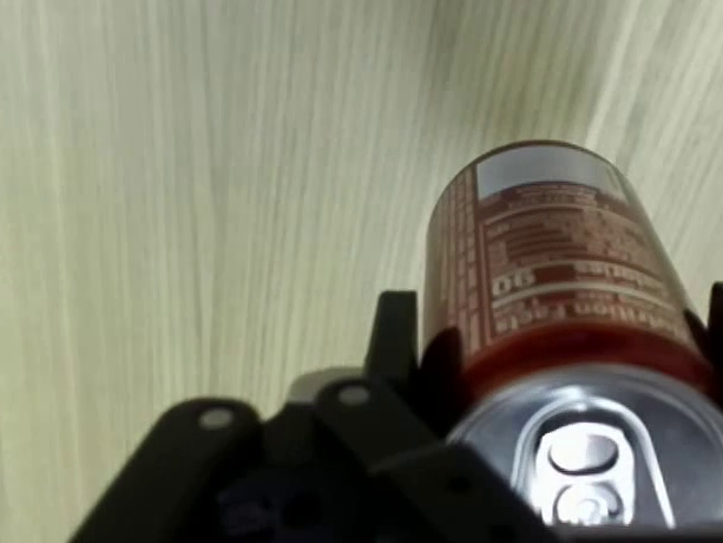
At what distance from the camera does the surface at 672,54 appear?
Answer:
10.0 in
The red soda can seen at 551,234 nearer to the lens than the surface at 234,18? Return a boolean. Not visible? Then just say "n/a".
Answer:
true
